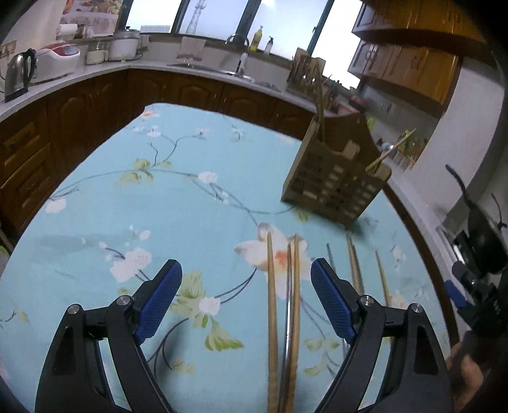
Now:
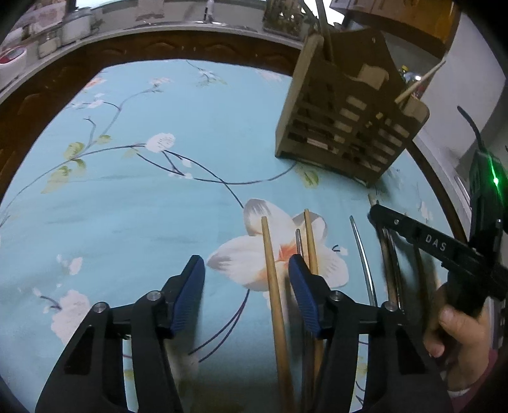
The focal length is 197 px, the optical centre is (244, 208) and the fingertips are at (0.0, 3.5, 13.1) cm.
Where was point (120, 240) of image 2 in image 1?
[179, 227]
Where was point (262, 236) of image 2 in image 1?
[267, 242]
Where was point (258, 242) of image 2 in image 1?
[263, 245]
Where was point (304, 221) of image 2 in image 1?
[294, 240]
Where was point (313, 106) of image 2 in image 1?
[309, 169]
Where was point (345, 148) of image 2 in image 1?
[328, 199]
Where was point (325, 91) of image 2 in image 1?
[317, 160]
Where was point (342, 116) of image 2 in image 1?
[327, 177]
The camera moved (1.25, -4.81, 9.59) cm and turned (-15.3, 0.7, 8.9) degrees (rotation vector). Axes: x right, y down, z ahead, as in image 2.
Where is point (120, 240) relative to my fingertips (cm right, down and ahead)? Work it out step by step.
Same point in image 1: (179, 227)
Lens distortion: too large to triangulate
Depth by eye ≈ 12.1 cm
Right of the camera ≈ -9.0 cm
Down from the camera ≈ 2.3 cm
From the fingertips = (right, down, depth) - fingertips = (-9.0, 2.3, 12.1) - (0.0, 3.5, 13.1) = (-9.0, -1.2, -1.0) cm
Between the fingers? no
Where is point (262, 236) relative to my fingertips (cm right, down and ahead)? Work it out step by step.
Same point in image 1: (267, 242)
Lens distortion: small
With the camera's turn undone = (267, 242) rotated by (15.3, -0.7, -8.9) degrees = (265, 185)
Parallax in y = 185 - 236 = -51 px
Pixels from centre = 185 - 208 = -23 px
Depth = (focal length * move down - pixels from centre * move ahead) / parallax = (197 * (-4.81) - (-23) * 9.59) / (-51) = (-947.57 - (-220.57)) / (-51) = -727 / (-51) = 14.3 cm
Right of the camera = (x - centre x) * depth / focal length = (262 - 244) * 14.3 / 197 = 1.3 cm
Down from the camera = (y - centre y) * depth / focal length = (236 - 208) * 14.3 / 197 = 2.0 cm
From the fingertips = (right, down, depth) - fingertips = (1.3, 2.0, 14.3) - (0.0, 3.5, 13.1) = (1.3, -1.5, 1.2) cm
Between the fingers? no
